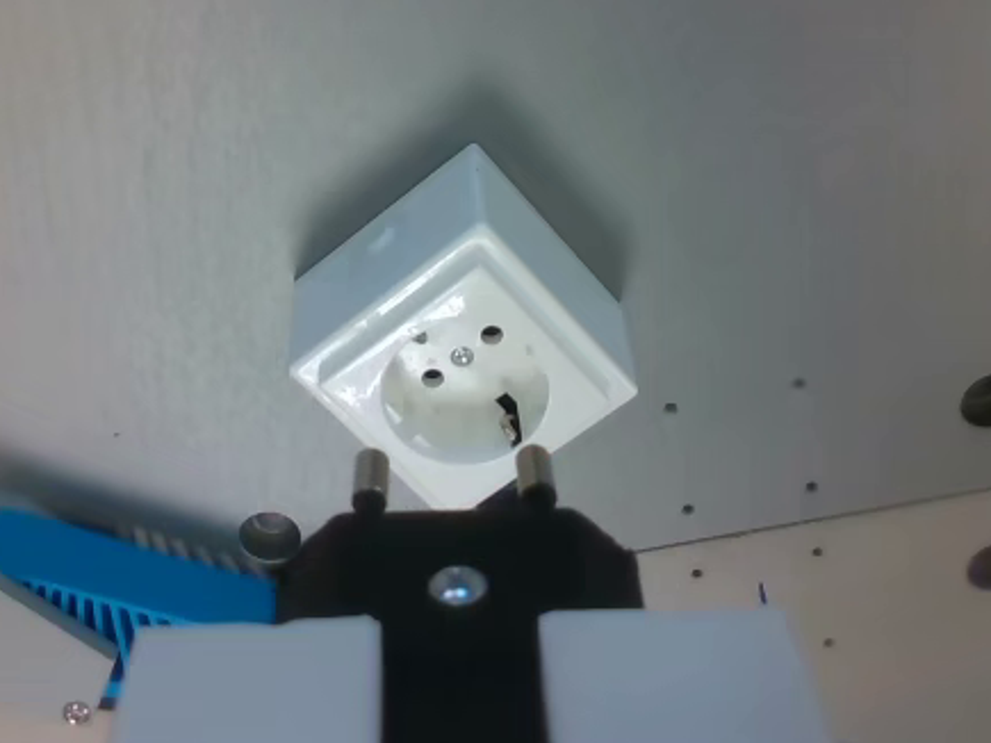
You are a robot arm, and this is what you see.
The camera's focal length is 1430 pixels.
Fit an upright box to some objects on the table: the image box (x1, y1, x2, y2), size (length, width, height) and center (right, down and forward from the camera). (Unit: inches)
- white power socket: [292, 146, 636, 508]; [2.4, 2.4, 2.0]; [-0.3, -0.5, 13.8] in

